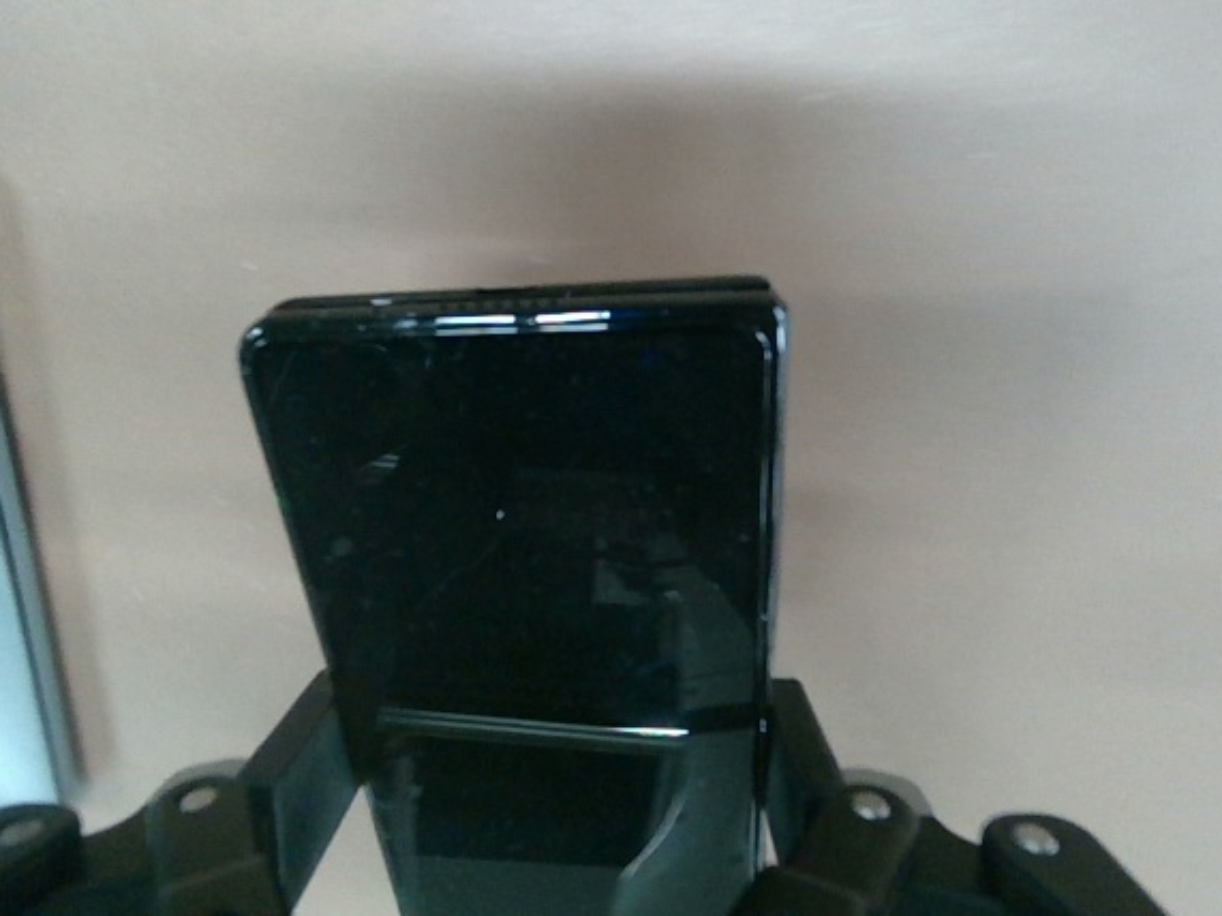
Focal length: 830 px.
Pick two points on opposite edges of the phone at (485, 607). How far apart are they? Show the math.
Real size ≈ 7.1 cm
Edge pixels: (312, 616), (772, 594)
Apparent size = √((772 − 312)² + (616 − 594)²) = 461 px
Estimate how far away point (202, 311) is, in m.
0.20
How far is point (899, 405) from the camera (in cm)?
18.9
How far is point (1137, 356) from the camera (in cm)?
17.9
